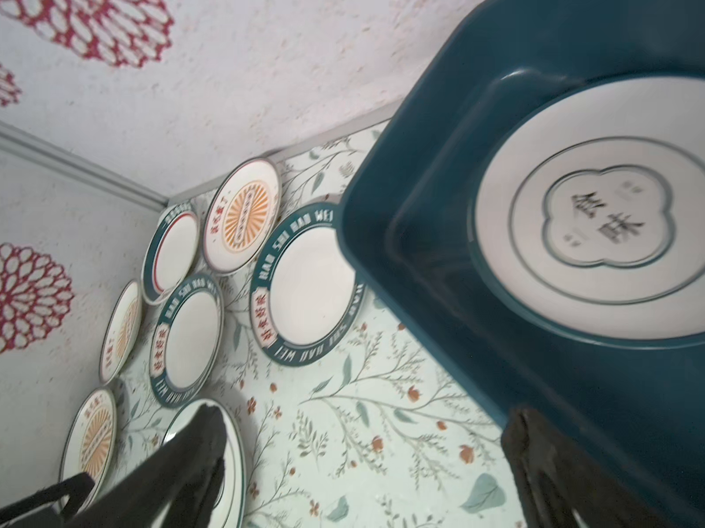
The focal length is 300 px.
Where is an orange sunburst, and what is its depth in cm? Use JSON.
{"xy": [246, 215], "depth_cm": 45.9}
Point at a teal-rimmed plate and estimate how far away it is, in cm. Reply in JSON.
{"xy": [308, 288], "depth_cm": 35.1}
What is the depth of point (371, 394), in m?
0.276
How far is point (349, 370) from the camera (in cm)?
29.5
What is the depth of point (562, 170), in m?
0.222
